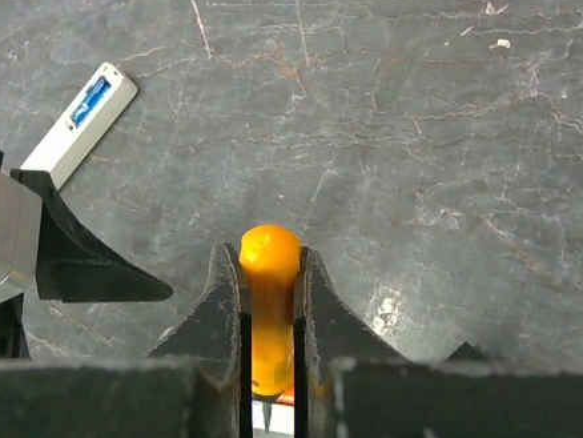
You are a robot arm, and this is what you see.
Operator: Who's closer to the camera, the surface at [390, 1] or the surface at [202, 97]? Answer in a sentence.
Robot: The closer one is the surface at [390, 1].
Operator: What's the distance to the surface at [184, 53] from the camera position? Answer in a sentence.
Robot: I'd say 0.406 meters.
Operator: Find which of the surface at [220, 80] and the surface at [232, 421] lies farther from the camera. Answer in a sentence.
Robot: My answer is the surface at [220, 80].
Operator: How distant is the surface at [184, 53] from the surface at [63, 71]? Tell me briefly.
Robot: Around 0.149 meters.
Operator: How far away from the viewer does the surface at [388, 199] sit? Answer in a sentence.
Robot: It's roughly 0.294 meters from the lens.
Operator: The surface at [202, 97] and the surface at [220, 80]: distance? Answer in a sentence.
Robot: It comes to 0.018 meters.
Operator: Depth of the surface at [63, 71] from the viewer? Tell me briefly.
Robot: Around 0.478 meters.
